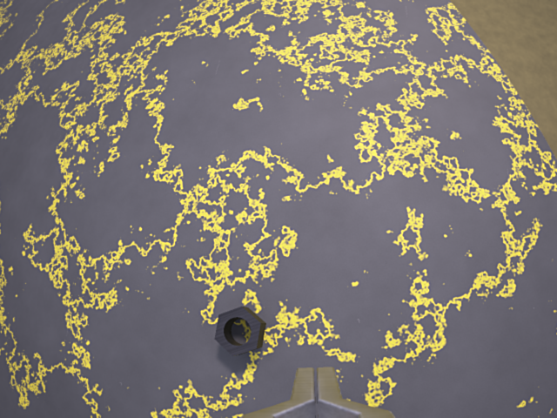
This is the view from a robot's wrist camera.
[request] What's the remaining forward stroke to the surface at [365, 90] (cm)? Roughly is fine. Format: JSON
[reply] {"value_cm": 18}
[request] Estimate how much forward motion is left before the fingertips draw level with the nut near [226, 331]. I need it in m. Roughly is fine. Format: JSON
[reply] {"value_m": 0.09}
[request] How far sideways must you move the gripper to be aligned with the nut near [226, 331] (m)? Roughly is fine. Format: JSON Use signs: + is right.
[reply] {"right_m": -0.06}
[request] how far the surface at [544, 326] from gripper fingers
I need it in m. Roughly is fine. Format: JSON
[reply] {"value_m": 0.20}
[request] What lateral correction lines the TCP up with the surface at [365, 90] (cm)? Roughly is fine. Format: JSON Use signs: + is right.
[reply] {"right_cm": 5}
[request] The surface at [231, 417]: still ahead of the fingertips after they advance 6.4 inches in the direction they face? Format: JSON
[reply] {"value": false}
